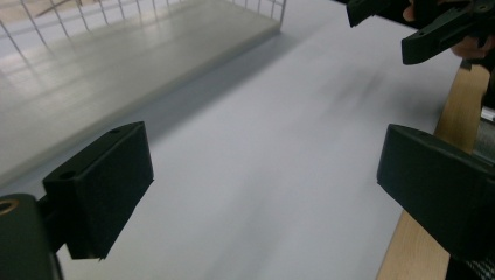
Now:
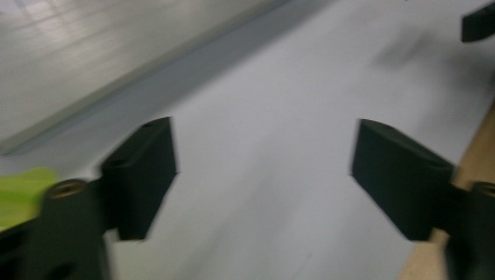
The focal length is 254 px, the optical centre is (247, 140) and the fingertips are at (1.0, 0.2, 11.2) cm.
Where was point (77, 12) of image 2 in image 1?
[49, 63]
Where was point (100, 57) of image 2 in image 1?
[71, 106]
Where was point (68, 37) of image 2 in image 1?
[37, 88]
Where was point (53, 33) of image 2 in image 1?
[22, 84]
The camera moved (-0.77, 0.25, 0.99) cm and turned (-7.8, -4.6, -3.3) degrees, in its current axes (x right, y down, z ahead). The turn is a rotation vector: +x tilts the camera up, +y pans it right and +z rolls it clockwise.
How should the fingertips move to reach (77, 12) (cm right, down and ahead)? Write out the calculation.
Match in image 1: (49, 63)
Lens distortion: small
Corrected for the turn = (49, 63) rotated by (7.8, 4.6, 3.3) degrees = (76, 18)
Parallax in y = 18 - 12 = 6 px, too small to triangulate
Depth by eye ~ 25.4 cm
Right of the camera ~ -17.2 cm
Down from the camera ~ -13.0 cm
From the fingertips = (right, down, depth) - fingertips = (-17.2, -13.0, 25.4) - (1.0, 0.2, 11.2) = (-18.2, -13.2, 14.2) cm
Between the fingers? no
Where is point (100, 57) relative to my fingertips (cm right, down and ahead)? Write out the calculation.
Match in image 1: (71, 106)
Lens distortion: small
Corrected for the turn = (71, 106) rotated by (7.8, 4.6, 3.3) degrees = (98, 63)
Parallax in y = 63 - 57 = 6 px, too small to triangulate
Depth by eye ~ 21.8 cm
Right of the camera = (x - centre x) * depth / focal length = (100 - 247) * 21.8 / 254 = -12.6 cm
Down from the camera = (y - centre y) * depth / focal length = (57 - 140) * 21.8 / 254 = -7.1 cm
From the fingertips = (right, down, depth) - fingertips = (-12.6, -7.1, 21.8) - (1.0, 0.2, 11.2) = (-13.6, -7.3, 10.6) cm
Between the fingers? no
